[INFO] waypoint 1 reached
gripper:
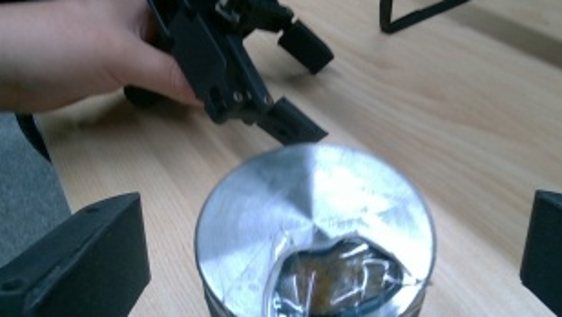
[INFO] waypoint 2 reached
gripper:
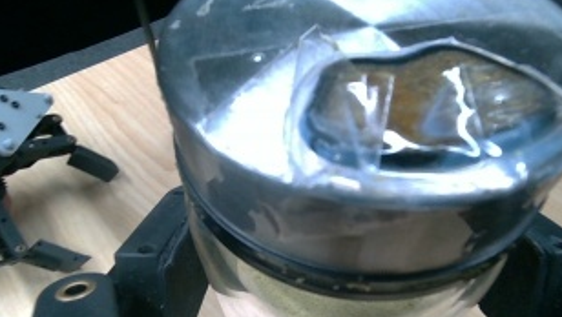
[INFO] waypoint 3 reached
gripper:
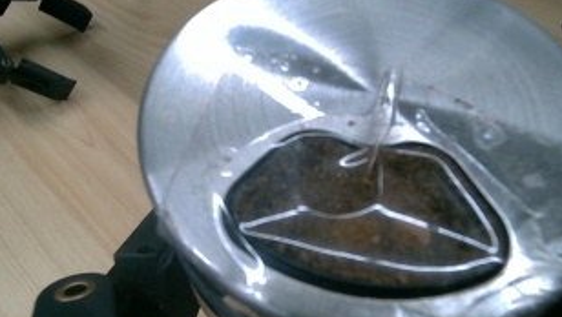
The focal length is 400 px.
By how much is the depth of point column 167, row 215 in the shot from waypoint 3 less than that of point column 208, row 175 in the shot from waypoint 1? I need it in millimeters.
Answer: 183
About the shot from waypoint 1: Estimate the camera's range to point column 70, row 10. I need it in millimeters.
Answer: 244
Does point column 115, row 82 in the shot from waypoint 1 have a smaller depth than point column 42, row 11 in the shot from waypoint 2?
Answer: yes
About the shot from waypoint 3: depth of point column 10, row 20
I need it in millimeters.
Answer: 430
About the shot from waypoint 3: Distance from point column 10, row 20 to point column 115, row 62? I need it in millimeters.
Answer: 152
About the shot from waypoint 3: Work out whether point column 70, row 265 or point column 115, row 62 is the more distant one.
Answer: point column 115, row 62
